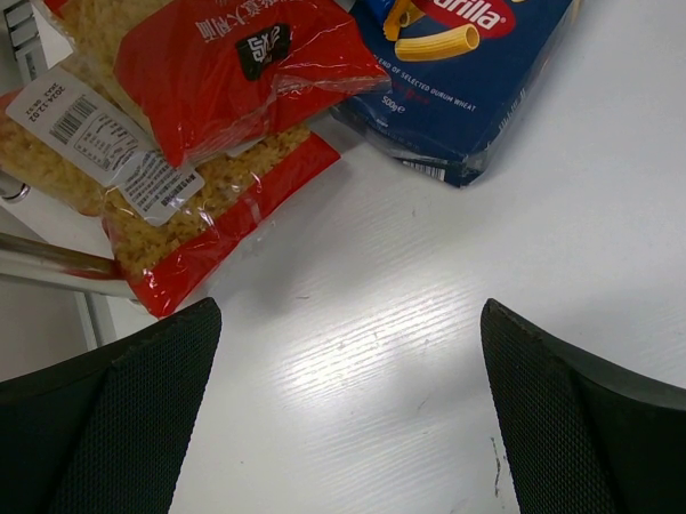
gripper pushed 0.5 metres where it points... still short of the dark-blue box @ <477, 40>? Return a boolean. False
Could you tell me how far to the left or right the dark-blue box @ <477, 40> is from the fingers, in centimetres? 8.4 right
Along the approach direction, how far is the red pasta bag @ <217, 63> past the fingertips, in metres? 0.167
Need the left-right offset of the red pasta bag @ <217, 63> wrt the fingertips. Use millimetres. 81 left
